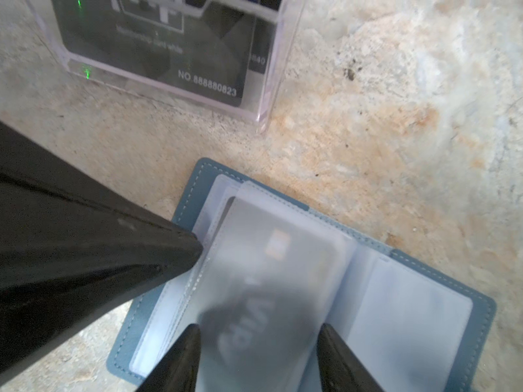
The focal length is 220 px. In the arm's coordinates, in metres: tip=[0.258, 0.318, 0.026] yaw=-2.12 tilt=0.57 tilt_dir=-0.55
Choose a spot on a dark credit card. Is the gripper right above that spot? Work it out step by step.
Dark credit card: at (251, 305)
Going straight down, the gripper lands at: (252, 335)
Error right in the image ≈ -0.001 m
Error up in the image ≈ 0.013 m
Image right, in the arm's axes = (cos(yaw), sin(yaw)) = (cos(-2.12), sin(-2.12)) = (-0.522, -0.853)
Image up, in the arm's axes = (-sin(yaw), cos(yaw)) = (0.853, -0.522)
Move = error right × image right + error up × image up = -0.001 × (-0.522, -0.853) + 0.013 × (0.853, -0.522) = (0.012, -0.006) m
New position = tip + move = (0.258, 0.318) + (0.012, -0.006) = (0.270, 0.312) m
Distance to move = √(0.012² + (-0.006)²) = 0.013 m
Lined up (within 0.02 m)? 0.013 < 0.02, so yes
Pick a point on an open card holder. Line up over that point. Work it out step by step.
Open card holder: at (482, 305)
Going straight down, the gripper lands at: (252, 335)
Error right in the image ≈ 0.111 m
Error up in the image ≈ 0.010 m
Image right, in the arm's axes = (cos(yaw), sin(yaw)) = (cos(-2.12), sin(-2.12)) = (-0.522, -0.853)
Image up, in the arm's axes = (-sin(yaw), cos(yaw)) = (0.853, -0.522)
Move = error right × image right + error up × image up = 0.111 × (-0.522, -0.853) + 0.010 × (0.853, -0.522) = (-0.049, -0.100) m
New position = tip + move = (0.258, 0.318) + (-0.049, -0.100) = (0.209, 0.218) m
Distance to move = √((-0.049)² + (-0.100)²) = 0.111 m
Lined up to begin with (within 0.02 m)? 0.111 ≥ 0.02, so no
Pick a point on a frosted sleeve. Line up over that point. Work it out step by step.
Frosted sleeve: at (248, 193)
Going straight down, the gripper lands at: (252, 335)
Error right in the image ≈ -0.002 m
Error up in the image ≈ 0.059 m
Image right, in the arm's axes = (cos(yaw), sin(yaw)) = (cos(-2.12), sin(-2.12)) = (-0.522, -0.853)
Image up, in the arm's axes = (-sin(yaw), cos(yaw)) = (0.853, -0.522)
Move = error right × image right + error up × image up = -0.002 × (-0.522, -0.853) + 0.059 × (0.853, -0.522) = (0.051, -0.029) m
New position = tip + move = (0.258, 0.318) + (0.051, -0.029) = (0.309, 0.289) m
Distance to move = √(0.051² + (-0.029)²) = 0.059 m
Lined up to begin with (within 0.02 m)? 0.059 ≥ 0.02, so no
